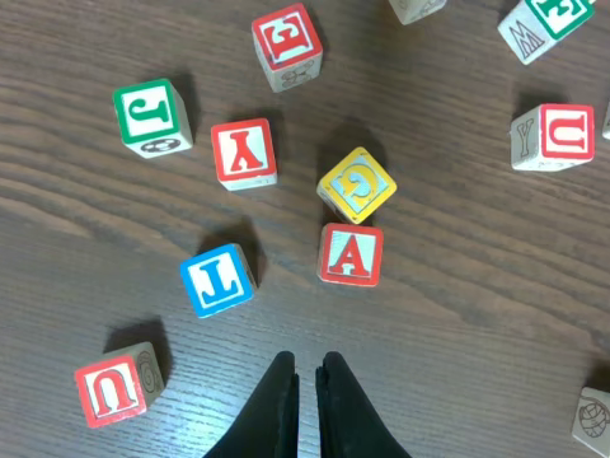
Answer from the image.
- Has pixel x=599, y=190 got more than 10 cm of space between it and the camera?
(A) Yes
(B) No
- A
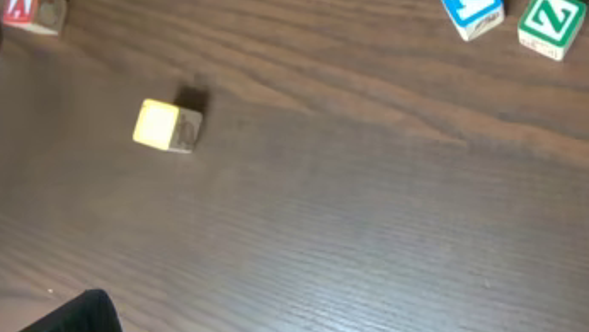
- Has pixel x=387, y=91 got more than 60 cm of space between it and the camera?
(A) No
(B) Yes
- A
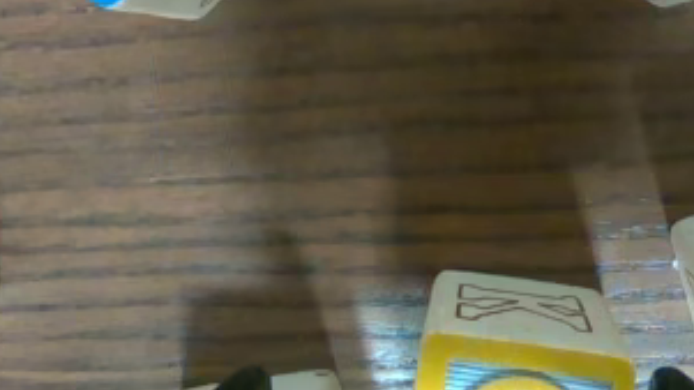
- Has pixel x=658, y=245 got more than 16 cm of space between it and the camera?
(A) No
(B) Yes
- A
